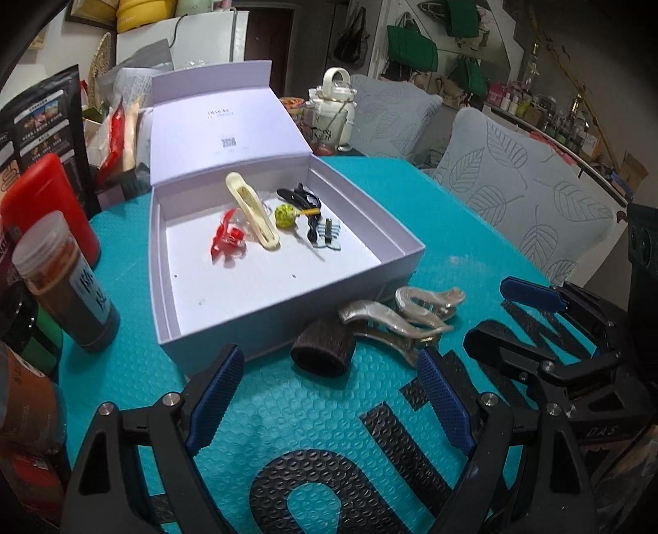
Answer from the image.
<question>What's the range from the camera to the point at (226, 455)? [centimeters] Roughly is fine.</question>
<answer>about 13 cm</answer>
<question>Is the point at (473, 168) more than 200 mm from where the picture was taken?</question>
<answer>yes</answer>
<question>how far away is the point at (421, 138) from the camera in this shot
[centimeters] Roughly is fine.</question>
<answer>about 63 cm</answer>
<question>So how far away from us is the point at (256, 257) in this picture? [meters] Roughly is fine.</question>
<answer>about 0.25 m</answer>
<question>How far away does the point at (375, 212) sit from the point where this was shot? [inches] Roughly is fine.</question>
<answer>about 10 in</answer>
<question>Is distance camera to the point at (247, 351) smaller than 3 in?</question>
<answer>no</answer>
